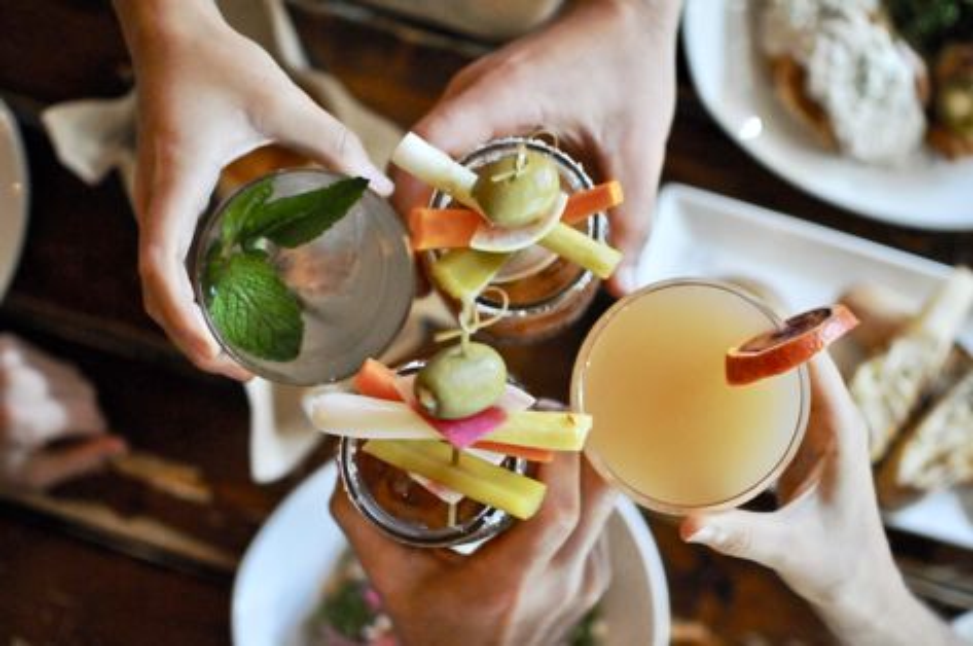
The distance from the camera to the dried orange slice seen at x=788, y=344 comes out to 65 centimeters.
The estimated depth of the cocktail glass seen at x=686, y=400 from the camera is 72 centimeters.
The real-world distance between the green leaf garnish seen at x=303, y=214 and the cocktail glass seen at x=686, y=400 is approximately 16 centimeters.
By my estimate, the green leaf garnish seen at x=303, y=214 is 68 centimeters from the camera.
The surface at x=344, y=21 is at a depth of 90 centimeters.
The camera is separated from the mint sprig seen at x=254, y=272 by 69 centimeters.
